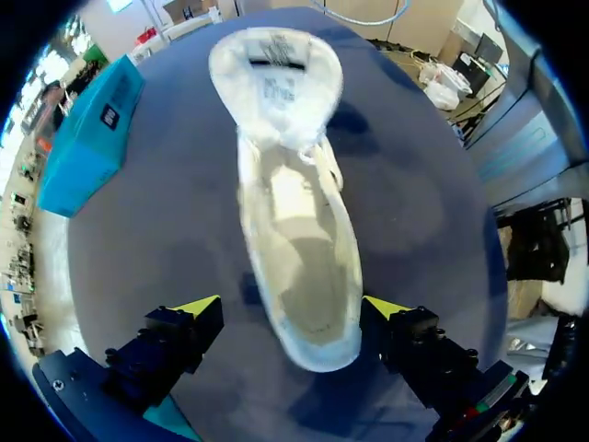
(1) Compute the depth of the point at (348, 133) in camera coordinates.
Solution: about 0.246 m
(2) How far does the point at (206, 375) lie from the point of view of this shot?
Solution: about 0.189 m
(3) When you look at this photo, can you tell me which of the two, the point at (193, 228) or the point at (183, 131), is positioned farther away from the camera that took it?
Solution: the point at (183, 131)
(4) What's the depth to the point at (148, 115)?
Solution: about 0.289 m
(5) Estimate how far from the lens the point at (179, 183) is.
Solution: about 0.245 m
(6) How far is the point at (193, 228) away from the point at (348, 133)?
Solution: about 0.248 m
